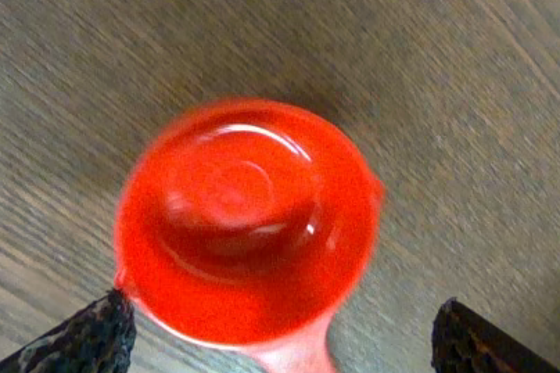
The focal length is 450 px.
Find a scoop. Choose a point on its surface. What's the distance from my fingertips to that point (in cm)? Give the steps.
Where the fingertips would meet: at (287, 323), depth ≈ 9.5 cm
Scoop: at (246, 221), depth ≈ 12.4 cm
Ahead = object depth - fingertip depth = 12.4 - 9.5 = 2.9 cm
Right of the fingertips ≈ -1.2 cm
Down from the fingertips ≈ -1.8 cm
Total distance = sqrt(ahead^2 + right^2 + down^2) = sqrt(2.9^2 + (-1.2)^2 + (-1.8)^2) = 3.6 cm
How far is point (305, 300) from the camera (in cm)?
12.4
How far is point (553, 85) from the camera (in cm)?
14.9
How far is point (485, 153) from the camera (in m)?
0.15
